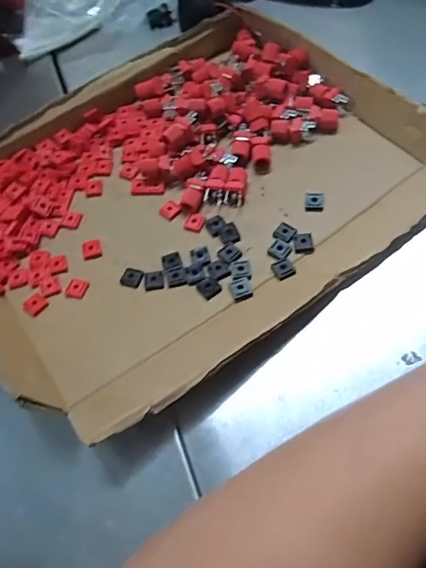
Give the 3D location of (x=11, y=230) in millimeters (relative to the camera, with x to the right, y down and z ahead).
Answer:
(-147, -38, 349)

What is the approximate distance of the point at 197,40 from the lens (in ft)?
1.37

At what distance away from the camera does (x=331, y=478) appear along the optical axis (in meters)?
0.20

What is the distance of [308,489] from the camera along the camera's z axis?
0.20 meters

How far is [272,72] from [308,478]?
318 millimetres

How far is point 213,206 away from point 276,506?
0.22 metres

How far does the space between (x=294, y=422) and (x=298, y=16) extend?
0.51 meters

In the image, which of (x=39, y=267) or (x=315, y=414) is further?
(x=315, y=414)

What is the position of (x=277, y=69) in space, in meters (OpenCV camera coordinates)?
(0.054, -0.176, 0.385)

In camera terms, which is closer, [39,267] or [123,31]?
[39,267]

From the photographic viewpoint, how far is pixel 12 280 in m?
0.34

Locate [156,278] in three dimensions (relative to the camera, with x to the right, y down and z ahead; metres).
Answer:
(-0.038, -0.003, 0.317)

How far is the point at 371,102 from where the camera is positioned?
0.36 m

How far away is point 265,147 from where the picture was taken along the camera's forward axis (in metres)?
0.35

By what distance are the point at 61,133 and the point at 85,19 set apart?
6.15 inches

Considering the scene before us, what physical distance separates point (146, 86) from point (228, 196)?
132mm

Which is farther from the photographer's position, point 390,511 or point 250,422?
point 250,422

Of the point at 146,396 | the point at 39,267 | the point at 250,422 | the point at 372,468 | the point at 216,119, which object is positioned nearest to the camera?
the point at 372,468

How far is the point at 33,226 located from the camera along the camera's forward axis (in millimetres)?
354

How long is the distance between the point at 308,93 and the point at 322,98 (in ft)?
0.07

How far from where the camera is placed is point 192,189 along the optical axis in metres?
0.34

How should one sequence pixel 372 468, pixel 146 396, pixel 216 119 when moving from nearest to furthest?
pixel 372 468, pixel 146 396, pixel 216 119

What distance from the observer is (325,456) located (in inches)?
8.34
